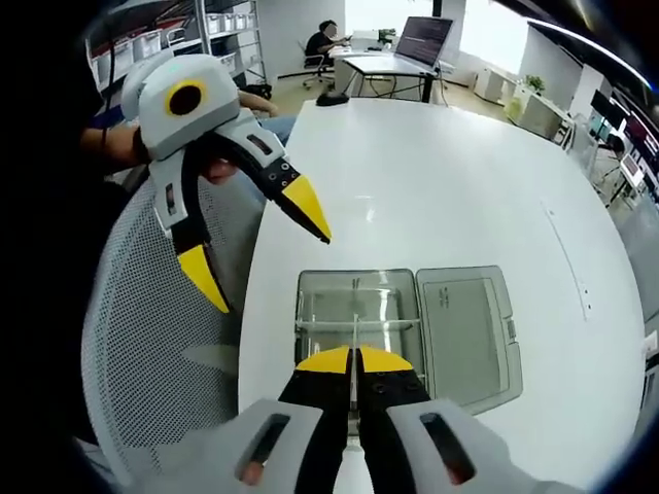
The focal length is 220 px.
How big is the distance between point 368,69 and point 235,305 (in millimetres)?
739

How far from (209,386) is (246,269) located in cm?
17.6

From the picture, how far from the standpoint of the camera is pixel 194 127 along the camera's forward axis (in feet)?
0.354

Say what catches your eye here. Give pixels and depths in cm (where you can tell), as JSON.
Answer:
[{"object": "thin clear divider", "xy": [354, 331]}, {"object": "white mesh chair", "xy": [154, 350]}, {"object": "white table", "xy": [453, 185], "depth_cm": 35.5}, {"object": "clear plastic box", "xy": [355, 309]}]

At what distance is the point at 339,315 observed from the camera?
0.237m

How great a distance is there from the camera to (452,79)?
311.6 cm

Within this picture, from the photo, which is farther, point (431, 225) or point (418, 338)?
point (431, 225)

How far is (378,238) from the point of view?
0.294m

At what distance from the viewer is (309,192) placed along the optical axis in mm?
143

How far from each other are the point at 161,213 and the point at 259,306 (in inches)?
6.57

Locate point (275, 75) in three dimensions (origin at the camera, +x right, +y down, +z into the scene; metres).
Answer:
(-1.405, -3.470, 3.096)

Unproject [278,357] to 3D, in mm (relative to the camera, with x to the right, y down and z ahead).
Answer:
(-75, 119, 213)

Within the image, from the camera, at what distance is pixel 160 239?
174 millimetres

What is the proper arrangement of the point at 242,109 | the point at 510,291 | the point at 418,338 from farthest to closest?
1. the point at 510,291
2. the point at 418,338
3. the point at 242,109

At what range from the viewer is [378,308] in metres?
0.241

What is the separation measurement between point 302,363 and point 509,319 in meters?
0.234

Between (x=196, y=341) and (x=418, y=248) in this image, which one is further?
(x=418, y=248)

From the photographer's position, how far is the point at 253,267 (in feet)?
0.893
